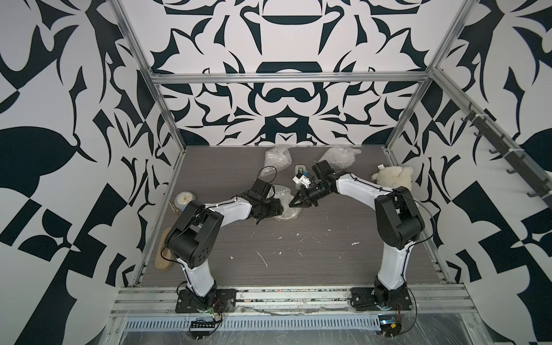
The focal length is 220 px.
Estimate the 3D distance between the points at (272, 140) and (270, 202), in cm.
48.0
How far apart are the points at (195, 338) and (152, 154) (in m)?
0.74
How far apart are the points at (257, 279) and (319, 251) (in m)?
0.26
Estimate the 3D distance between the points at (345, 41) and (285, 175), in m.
0.62
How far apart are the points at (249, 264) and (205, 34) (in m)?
0.89
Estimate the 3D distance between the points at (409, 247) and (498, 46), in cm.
69.6
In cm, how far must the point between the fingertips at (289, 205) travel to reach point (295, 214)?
4.9
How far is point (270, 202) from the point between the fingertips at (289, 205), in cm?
8.0
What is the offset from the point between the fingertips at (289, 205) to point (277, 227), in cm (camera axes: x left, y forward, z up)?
5.0, 4.6, -9.8
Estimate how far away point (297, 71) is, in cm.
93.7
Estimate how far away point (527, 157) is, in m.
0.58
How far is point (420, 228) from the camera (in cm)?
53.4
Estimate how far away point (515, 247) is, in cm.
61.4
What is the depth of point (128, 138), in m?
0.84
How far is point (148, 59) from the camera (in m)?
0.90
